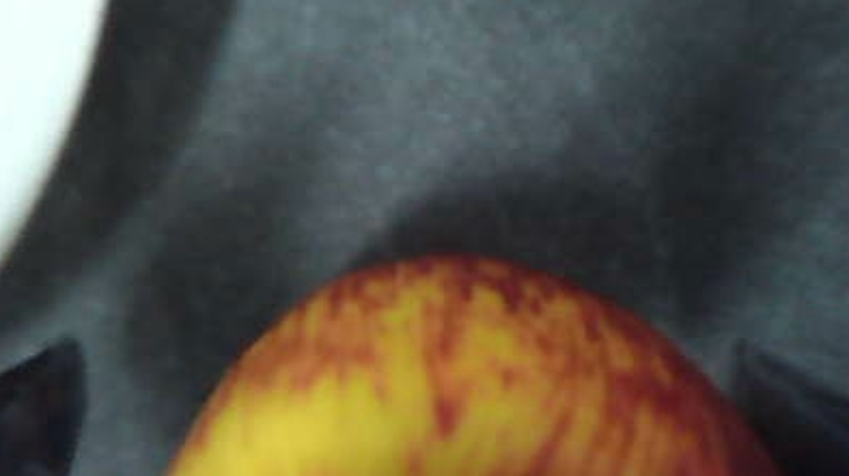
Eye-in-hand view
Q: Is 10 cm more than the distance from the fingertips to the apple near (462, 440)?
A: Yes.
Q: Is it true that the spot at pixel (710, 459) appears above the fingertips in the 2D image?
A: No.
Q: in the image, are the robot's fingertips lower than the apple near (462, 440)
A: No.
